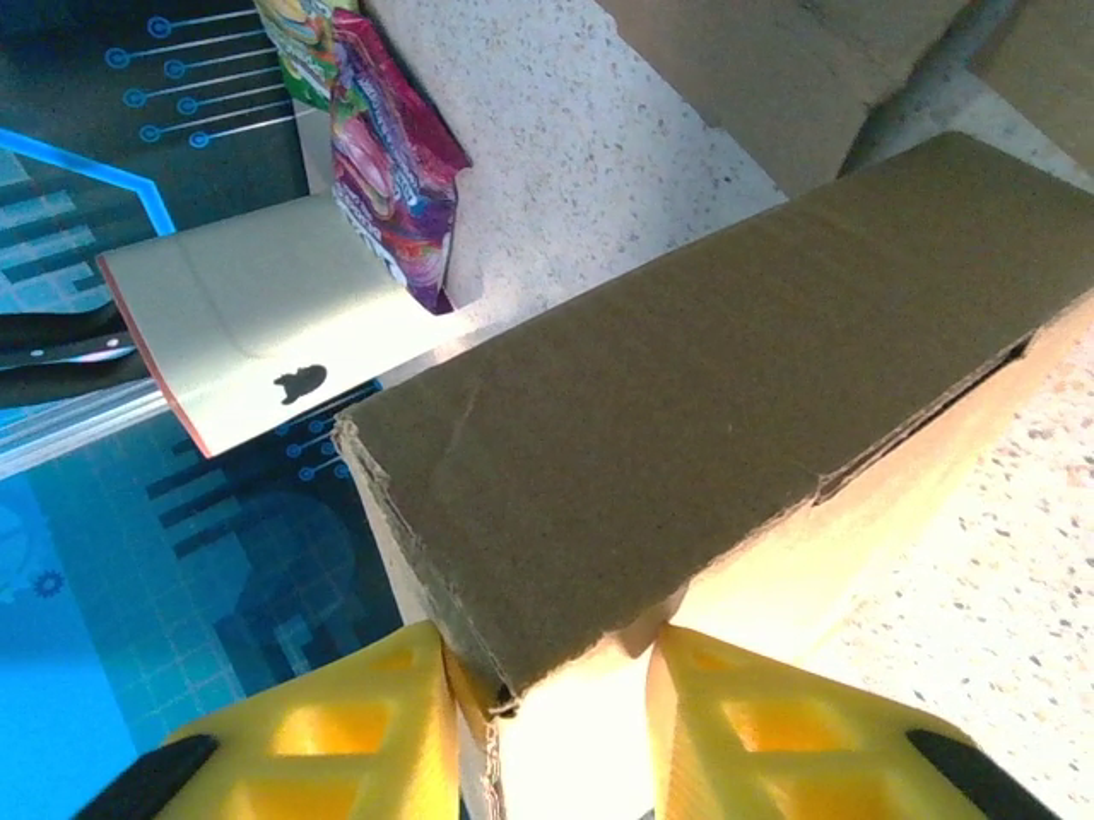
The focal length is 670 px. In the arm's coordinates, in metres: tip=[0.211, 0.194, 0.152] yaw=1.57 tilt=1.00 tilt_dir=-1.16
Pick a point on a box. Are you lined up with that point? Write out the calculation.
Box: at (1038, 58)
Going straight down, the gripper lands at: (817, 486)
Gap right in the image ≈ -0.033 m, after correcting for the viewing angle (in raw pixels, the point is right of the landing spot)
Gap up in the image ≈ 0.041 m
Image right, in the arm's axes = (cos(yaw), sin(yaw)) = (cos(1.57), sin(1.57)) = (0.001, 1.000)
Image up, in the arm's axes = (-sin(yaw), cos(yaw)) = (-1.000, 0.001)
Move = gap right × image right + gap up × image up = -0.033 × (0.001, 1.000) + 0.041 × (-1.000, 0.001) = (-0.041, -0.033) m
New position = tip + move = (0.211, 0.194) + (-0.041, -0.033) = (0.170, 0.161) m
Distance to move = √((-0.041)² + (-0.033)²) = 0.053 m
Lined up (within 0.02 m)? 0.053 ≥ 0.02, so no
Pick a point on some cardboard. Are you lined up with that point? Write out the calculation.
Cardboard: at (711, 439)
Going straight down, the gripper lands at: (817, 486)
Gap right in the image ≈ -0.009 m
Gap up in the image ≈ 0.017 m
Image right, in the arm's axes = (cos(yaw), sin(yaw)) = (cos(1.57), sin(1.57)) = (0.001, 1.000)
Image up, in the arm's axes = (-sin(yaw), cos(yaw)) = (-1.000, 0.001)
Move = gap right × image right + gap up × image up = -0.009 × (0.001, 1.000) + 0.017 × (-1.000, 0.001) = (-0.017, -0.009) m
New position = tip + move = (0.211, 0.194) + (-0.017, -0.009) = (0.194, 0.185) m
Distance to move = √((-0.017)² + (-0.009)²) = 0.019 m
Lined up (within 0.02 m)? 0.019 < 0.02, so yes
